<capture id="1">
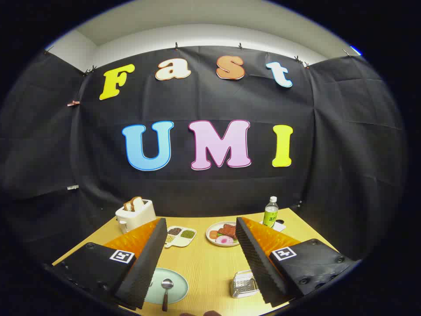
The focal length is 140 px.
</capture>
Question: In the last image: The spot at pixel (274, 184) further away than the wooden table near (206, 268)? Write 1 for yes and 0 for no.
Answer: 1

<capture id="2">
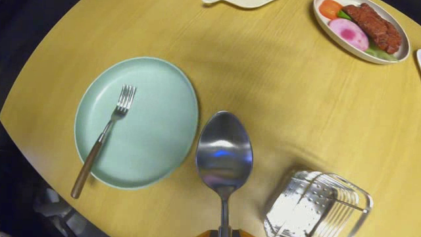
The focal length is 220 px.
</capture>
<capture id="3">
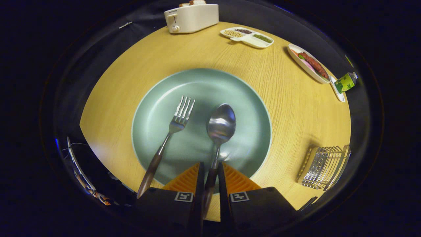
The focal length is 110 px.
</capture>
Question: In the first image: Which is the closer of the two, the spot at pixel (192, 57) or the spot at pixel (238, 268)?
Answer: The spot at pixel (238, 268).

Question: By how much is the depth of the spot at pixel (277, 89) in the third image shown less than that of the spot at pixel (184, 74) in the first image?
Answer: 58.8 centimetres.

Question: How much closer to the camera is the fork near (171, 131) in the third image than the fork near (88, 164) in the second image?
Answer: 11.9 centimetres.

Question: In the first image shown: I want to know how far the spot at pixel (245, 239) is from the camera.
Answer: Around 10.2 centimetres.

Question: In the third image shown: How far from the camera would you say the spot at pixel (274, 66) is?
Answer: Around 19.3 centimetres.

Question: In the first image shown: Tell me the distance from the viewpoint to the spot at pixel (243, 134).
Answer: Around 81.0 centimetres.

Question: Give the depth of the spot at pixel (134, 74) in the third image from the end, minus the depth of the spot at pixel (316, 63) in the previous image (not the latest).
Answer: 44.4 centimetres.

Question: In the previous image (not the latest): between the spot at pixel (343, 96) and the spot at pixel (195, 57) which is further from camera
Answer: The spot at pixel (195, 57).

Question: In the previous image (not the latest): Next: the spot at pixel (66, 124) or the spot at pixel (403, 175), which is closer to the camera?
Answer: The spot at pixel (403, 175).

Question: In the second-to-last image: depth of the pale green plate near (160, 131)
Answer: Around 29.1 centimetres.

